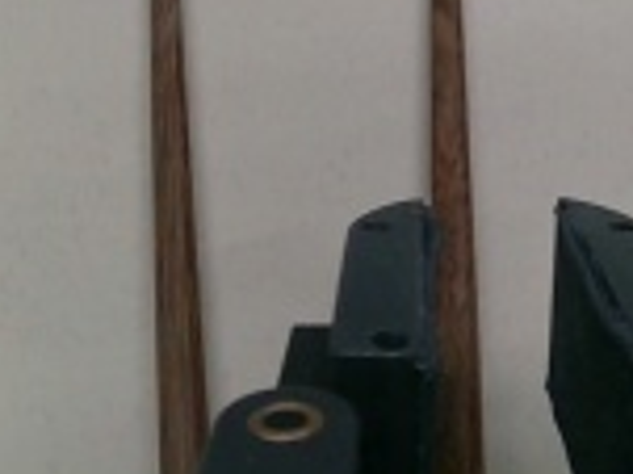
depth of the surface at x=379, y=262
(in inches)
3.4 in
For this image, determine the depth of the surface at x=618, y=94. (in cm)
15.2 cm
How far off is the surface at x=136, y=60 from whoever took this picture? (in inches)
6.3 in
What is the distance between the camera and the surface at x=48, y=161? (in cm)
14.9 cm
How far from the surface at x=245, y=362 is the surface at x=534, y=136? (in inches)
2.4 in
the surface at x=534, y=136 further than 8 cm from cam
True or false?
True
